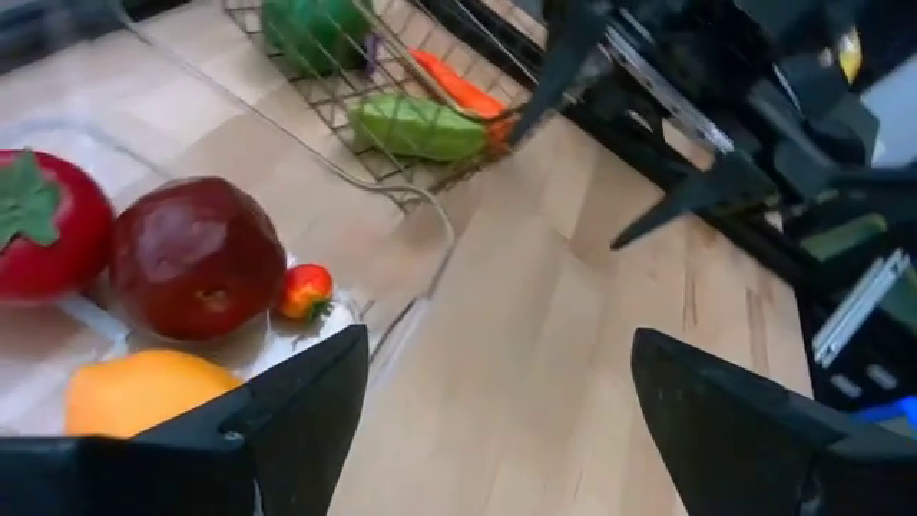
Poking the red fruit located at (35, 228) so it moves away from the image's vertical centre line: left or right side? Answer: right
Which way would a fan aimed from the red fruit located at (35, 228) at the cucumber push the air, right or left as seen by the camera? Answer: right
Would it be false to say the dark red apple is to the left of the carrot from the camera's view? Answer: no
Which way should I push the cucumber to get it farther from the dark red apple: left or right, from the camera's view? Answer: right
